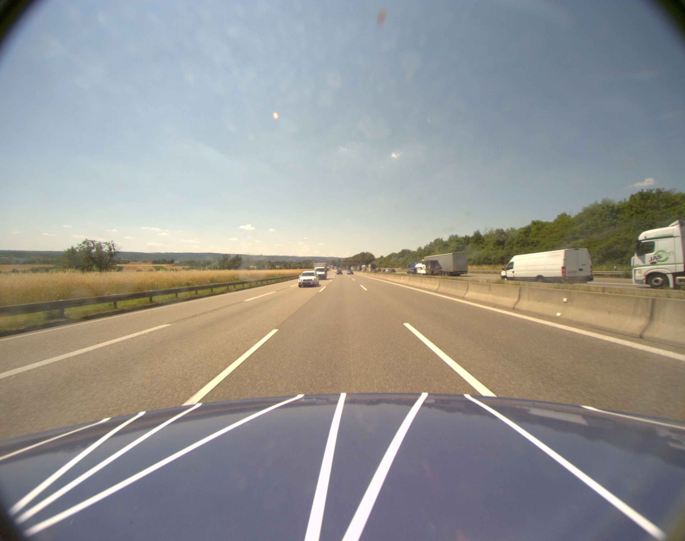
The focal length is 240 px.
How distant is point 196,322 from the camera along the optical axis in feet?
28.3

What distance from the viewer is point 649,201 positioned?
33.6 metres

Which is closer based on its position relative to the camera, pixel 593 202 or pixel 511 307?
pixel 511 307

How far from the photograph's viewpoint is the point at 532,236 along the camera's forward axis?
5123cm

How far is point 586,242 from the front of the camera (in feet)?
126

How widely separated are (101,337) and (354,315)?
7630mm

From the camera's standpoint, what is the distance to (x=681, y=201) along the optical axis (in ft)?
105

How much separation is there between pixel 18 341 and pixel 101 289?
7645 mm

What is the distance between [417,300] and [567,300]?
246 inches

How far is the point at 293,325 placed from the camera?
300 inches

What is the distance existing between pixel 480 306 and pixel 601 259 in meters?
12.4

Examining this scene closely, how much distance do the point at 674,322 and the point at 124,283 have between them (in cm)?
2208

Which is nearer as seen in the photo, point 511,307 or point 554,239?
point 511,307

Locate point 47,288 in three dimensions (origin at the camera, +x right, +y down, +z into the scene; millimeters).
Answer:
(-13537, 692, 10995)

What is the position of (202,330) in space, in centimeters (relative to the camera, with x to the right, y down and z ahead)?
(-426, 174, 726)

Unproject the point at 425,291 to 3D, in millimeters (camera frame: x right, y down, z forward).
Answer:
(5598, 1263, 16598)

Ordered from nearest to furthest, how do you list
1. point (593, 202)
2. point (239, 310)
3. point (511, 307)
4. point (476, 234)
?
point (511, 307), point (239, 310), point (593, 202), point (476, 234)

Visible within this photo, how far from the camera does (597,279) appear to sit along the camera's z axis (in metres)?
15.3

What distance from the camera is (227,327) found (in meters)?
7.62

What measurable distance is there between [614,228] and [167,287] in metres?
59.9

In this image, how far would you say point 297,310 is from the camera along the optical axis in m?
10.5

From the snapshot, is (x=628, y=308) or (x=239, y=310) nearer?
(x=628, y=308)

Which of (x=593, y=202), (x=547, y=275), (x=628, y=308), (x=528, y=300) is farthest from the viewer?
(x=593, y=202)
